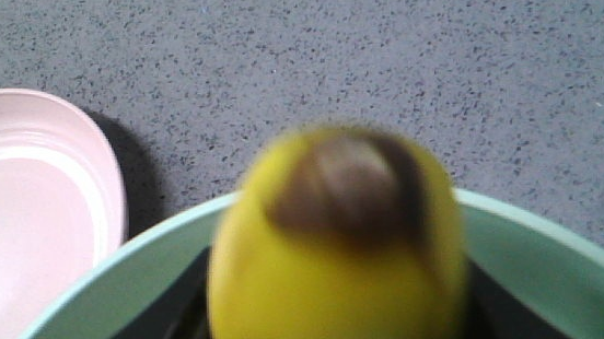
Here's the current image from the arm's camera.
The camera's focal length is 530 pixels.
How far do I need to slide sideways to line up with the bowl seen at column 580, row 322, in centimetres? 5.9 centimetres right.
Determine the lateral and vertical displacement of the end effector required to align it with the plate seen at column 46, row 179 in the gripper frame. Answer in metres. 0.139 metres left, 0.046 metres down.
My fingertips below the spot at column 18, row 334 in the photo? No.
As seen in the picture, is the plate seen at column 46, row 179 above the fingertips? Yes.
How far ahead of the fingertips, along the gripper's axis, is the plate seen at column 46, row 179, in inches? 6.0 inches.
